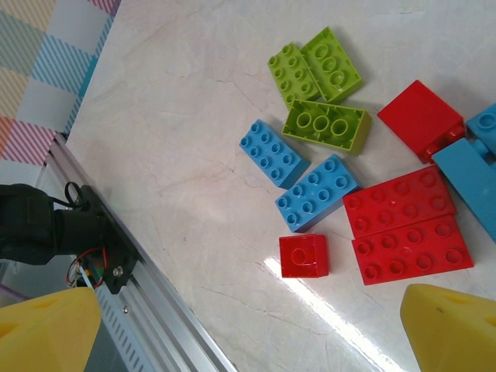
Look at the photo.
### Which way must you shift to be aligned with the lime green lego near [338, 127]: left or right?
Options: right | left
right

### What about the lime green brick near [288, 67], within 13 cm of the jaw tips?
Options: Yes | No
No

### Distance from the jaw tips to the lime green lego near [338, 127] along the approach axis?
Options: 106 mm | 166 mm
166 mm

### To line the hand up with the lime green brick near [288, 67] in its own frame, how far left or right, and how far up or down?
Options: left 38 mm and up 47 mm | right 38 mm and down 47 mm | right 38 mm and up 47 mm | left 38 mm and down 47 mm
right 38 mm and up 47 mm

